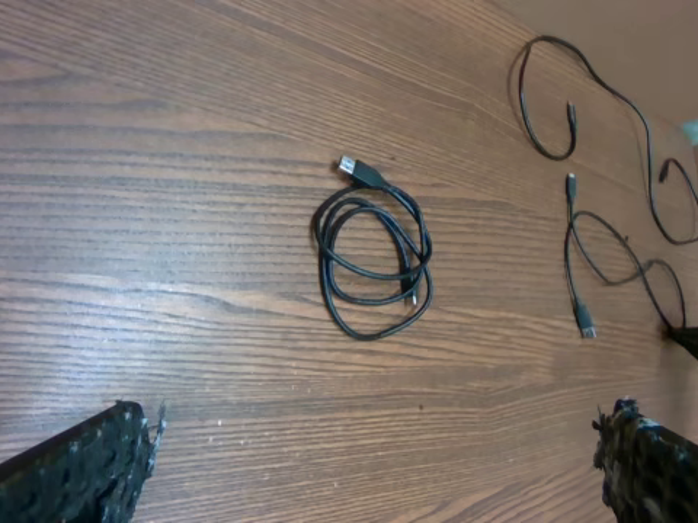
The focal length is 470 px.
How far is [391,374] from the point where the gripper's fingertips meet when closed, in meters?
0.29

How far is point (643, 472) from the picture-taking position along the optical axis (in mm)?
80

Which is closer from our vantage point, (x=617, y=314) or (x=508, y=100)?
(x=508, y=100)

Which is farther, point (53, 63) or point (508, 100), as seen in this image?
point (508, 100)

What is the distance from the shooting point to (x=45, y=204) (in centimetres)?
26.8

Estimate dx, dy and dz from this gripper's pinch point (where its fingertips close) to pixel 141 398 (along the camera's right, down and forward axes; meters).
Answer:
(-0.123, 0.045, 0.182)

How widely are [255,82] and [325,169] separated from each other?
81 millimetres

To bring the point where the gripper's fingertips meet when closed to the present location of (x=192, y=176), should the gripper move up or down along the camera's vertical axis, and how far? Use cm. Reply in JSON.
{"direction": "up", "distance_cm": 8.9}

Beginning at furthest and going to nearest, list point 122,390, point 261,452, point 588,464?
point 588,464 > point 261,452 > point 122,390

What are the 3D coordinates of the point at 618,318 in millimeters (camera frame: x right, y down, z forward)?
(353, 75, 592)

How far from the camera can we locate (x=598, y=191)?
62.0cm

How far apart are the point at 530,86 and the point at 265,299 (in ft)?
1.45

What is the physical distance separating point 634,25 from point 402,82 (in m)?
0.38

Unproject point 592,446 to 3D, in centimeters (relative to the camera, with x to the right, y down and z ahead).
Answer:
(27.5, 20.9, 51.2)

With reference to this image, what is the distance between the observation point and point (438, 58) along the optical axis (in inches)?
18.82

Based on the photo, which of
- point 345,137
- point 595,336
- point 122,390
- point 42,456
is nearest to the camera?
point 42,456

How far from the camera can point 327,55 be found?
39.7 centimetres

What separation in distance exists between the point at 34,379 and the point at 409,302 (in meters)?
0.26

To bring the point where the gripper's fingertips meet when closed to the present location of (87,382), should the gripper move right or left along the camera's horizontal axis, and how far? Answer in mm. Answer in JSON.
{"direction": "left", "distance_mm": 146}

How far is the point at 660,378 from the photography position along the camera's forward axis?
2.068 ft

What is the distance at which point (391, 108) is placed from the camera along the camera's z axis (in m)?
0.43

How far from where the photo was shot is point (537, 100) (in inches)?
22.51

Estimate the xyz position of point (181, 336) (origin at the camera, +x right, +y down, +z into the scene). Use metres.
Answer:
(-0.101, 0.046, 0.295)

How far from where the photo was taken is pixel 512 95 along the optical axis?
1.781 feet

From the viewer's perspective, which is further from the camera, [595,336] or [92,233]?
[595,336]

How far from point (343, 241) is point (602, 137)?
0.49 metres

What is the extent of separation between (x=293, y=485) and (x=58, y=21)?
1.054 ft
